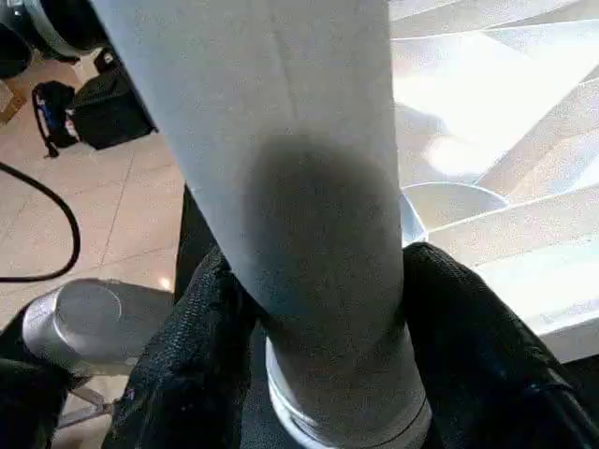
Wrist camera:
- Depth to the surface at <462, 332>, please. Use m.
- 0.072 metres
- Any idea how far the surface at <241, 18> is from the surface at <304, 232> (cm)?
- 3.6 centimetres
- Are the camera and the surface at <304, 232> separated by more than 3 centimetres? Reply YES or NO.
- YES
